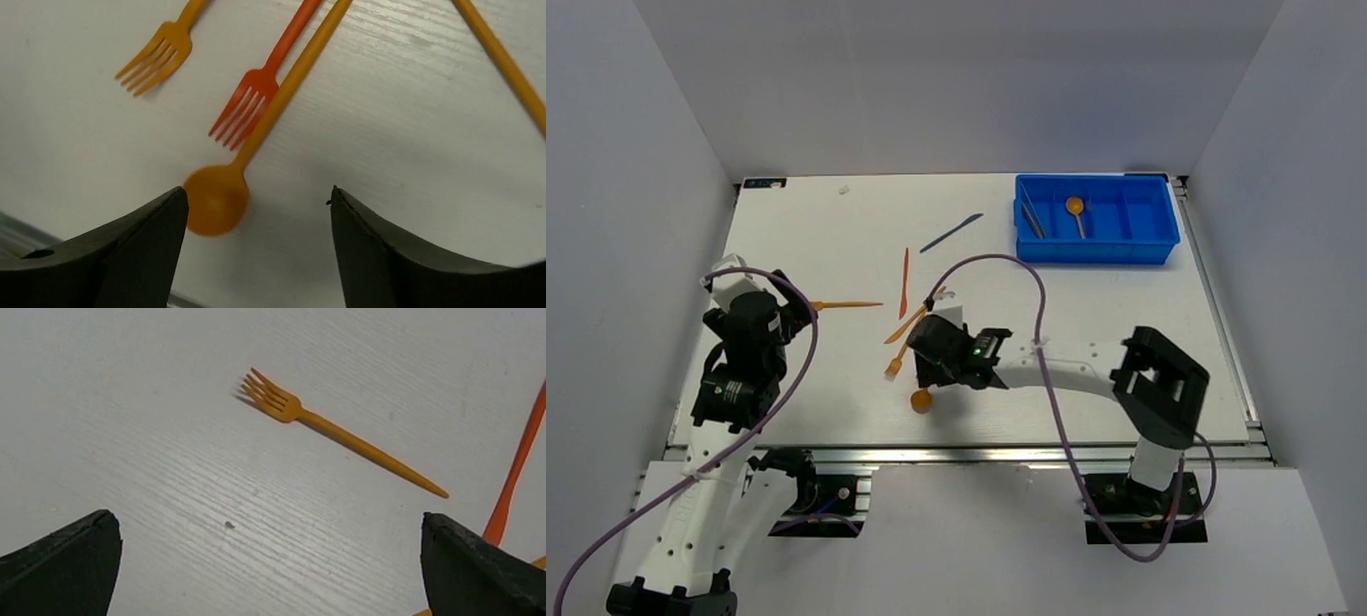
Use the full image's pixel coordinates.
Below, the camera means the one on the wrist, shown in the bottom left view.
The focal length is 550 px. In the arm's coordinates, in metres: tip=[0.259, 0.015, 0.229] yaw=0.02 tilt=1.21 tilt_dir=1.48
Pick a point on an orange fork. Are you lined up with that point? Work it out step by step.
Orange fork: at (339, 430)
Going straight down, the gripper lands at: (185, 589)
Error right in the image ~ 0.106 m
Error up in the image ~ 0.118 m
Image right, in the arm's axes = (cos(yaw), sin(yaw)) = (cos(0.02), sin(0.02)) = (1.000, 0.020)
Image up, in the arm's axes = (-sin(yaw), cos(yaw)) = (-0.020, 1.000)
Move = error right * image right + error up * image up = 0.106 * (1.000, 0.020) + 0.118 * (-0.020, 1.000) = (0.104, 0.120) m
Goal = tip + move = (0.259, 0.015) + (0.104, 0.120) = (0.363, 0.135) m
Length of the move = sqrt(0.104**2 + 0.120**2) = 0.159 m
Lined up (within 0.02 m)? 0.159 >= 0.02, so no
